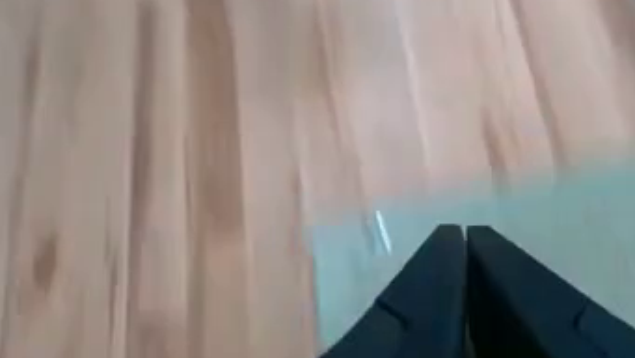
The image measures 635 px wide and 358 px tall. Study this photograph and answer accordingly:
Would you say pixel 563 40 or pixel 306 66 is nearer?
pixel 563 40

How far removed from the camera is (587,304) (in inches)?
2.75

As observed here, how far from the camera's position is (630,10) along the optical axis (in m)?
0.410

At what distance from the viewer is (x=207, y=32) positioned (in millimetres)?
513

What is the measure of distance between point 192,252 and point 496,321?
386 millimetres

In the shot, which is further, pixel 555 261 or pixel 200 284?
pixel 200 284

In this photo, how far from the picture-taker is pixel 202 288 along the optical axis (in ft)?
1.434

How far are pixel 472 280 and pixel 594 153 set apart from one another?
34.2 centimetres

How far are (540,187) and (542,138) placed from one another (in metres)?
0.176

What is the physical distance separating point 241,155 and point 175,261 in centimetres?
8.8

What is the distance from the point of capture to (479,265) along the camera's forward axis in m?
0.086

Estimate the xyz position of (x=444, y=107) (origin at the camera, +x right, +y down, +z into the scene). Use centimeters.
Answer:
(9.2, -5.2, 42.9)

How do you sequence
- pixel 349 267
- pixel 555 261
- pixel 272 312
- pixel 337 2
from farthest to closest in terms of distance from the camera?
pixel 337 2 → pixel 272 312 → pixel 349 267 → pixel 555 261

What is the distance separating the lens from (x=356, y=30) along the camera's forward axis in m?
0.472

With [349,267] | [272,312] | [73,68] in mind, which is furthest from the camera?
[73,68]

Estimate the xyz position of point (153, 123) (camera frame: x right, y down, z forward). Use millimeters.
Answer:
(-126, -44, 496)

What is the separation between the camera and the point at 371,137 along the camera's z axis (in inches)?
17.23

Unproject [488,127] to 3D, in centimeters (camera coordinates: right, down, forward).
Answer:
(12.1, -3.6, 41.4)

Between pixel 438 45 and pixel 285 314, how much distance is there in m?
0.223

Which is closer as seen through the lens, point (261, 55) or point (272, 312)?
point (272, 312)

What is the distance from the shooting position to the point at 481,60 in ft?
1.419

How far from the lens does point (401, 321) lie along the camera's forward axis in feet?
0.229

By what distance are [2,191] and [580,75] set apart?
450 millimetres
